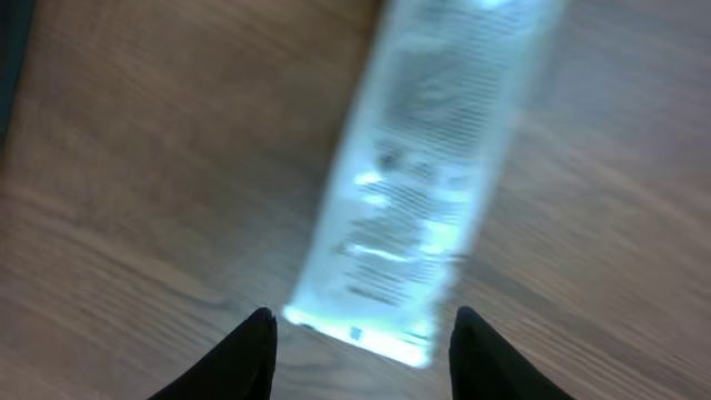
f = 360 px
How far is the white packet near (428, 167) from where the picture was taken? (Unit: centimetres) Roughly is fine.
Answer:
13 cm
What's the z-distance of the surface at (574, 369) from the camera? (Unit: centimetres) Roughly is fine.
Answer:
18 cm
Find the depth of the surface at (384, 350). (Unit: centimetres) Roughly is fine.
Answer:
18 cm
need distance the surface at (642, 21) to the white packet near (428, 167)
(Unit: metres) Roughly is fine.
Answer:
0.10 m
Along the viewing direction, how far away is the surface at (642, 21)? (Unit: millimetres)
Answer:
135 mm
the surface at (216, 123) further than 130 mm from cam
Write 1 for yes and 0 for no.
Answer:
1
